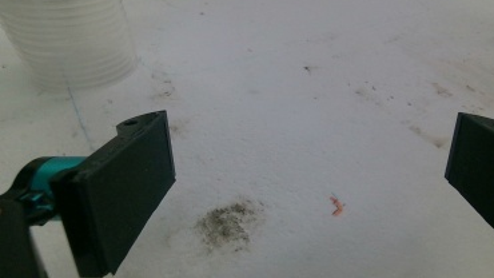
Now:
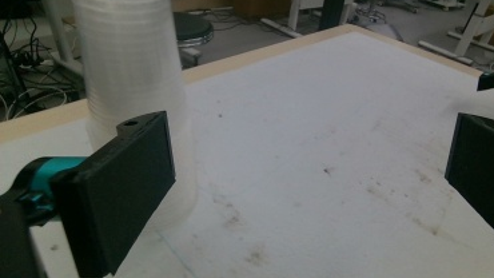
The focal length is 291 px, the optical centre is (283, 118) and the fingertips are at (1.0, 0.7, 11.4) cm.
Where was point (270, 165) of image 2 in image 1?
[237, 55]
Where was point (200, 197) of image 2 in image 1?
[138, 71]
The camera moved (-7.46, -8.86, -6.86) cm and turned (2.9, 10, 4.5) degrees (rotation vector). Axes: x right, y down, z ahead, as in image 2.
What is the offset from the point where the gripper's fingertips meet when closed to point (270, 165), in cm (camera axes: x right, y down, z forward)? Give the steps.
Same point in image 1: (237, 55)
Lens distortion: small
Corrected for the turn = (237, 55) rotated by (-2.9, -10, -4.5) degrees = (179, 74)
Shift in x = 179 − 270 = -91 px
Pixels from centre = 179 − 283 = -104 px
Depth = (focal length × move right − pixels from centre × move ahead) ÷ shift = (291 × (-7.46) − (-104) × (-6.86)) ÷ (-91) = (-2170.86 − 713.44) ÷ (-91) = -2884.3 ÷ (-91) = 31.7 cm
Right of the camera = (x − centre x) × depth ÷ focal length = (270 − 283) × 31.7 ÷ 291 = -1.4 cm
Down from the camera = (y − centre y) × depth ÷ focal length = (165 − 118) × 31.7 ÷ 291 = 5.1 cm
Offset = (right, down, depth) − fingertips = (-1.4, 5.1, 31.7) − (1.0, 0.7, 11.4) = (-2.4, 4.4, 20.3) cm
Between the fingers? no
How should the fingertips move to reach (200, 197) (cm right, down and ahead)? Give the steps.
Same point in image 1: (138, 71)
Lens distortion: small
Corrected for the turn = (138, 71) rotated by (-2.9, -10, -4.5) degrees = (66, 96)
Shift in x = 66 − 200 = -134 px
Pixels from centre = 66 − 283 = -217 px
Depth = (focal length × move right − pixels from centre × move ahead) ÷ shift = (291 × (-7.46) − (-217) × (-6.86)) ÷ (-134) = (-2170.86 − 1488.62) ÷ (-134) = -3659.48 ÷ (-134) = 27.3 cm
Right of the camera = (x − centre x) × depth ÷ focal length = (200 − 283) × 27.3 ÷ 291 = -7.8 cm
Down from the camera = (y − centre y) × depth ÷ focal length = (197 − 118) × 27.3 ÷ 291 = 7.4 cm
Offset = (right, down, depth) − fingertips = (-7.8, 7.4, 27.3) − (1.0, 0.7, 11.4) = (-8.8, 6.7, 15.9) cm
Between the fingers? no
